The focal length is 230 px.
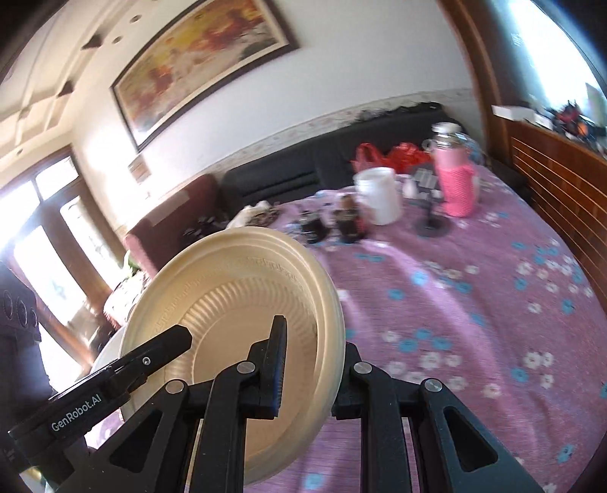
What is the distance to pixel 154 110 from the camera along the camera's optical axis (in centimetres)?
153.5

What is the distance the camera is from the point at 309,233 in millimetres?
511

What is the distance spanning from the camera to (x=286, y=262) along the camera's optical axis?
12.8cm

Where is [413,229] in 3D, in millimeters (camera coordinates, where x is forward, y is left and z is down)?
(417, -224, -64)

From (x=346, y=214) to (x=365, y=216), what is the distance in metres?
0.061

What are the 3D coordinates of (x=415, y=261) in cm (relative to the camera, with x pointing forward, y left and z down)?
(33.1, -18.1, -0.1)

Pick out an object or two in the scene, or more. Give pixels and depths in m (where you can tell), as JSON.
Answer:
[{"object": "wooden cabinet", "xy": [562, 178]}, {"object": "white jug", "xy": [379, 197], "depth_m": 0.435}, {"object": "black stand", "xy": [431, 224], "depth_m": 0.405}, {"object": "pink-sleeved bottle", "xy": [455, 182], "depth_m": 0.343}]

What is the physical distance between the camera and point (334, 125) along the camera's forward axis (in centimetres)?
148.1

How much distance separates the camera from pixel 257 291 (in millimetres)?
153

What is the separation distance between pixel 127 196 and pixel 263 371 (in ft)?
10.384

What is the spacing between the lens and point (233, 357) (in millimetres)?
151

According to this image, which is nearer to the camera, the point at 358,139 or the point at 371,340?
the point at 371,340

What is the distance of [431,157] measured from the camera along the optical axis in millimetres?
1004

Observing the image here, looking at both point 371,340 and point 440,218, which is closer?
point 371,340

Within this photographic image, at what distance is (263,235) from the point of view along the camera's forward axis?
135 mm

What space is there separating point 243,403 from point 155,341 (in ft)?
0.300

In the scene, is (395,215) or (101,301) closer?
(395,215)

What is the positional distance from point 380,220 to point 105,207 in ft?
11.897
